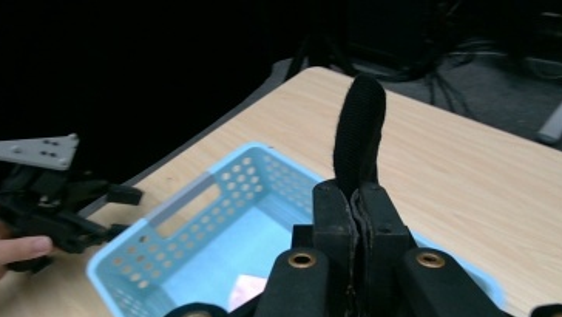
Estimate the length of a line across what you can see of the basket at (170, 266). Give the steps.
Actual span ≈ 20.8 cm
Edge pixels: (113, 314), (309, 171)
Span in the image = sqrt((309 - 113)^2 + (314 - 171)^2) = 243 px
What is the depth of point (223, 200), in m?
0.385
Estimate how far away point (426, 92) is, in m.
1.589
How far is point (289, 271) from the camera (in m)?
0.067
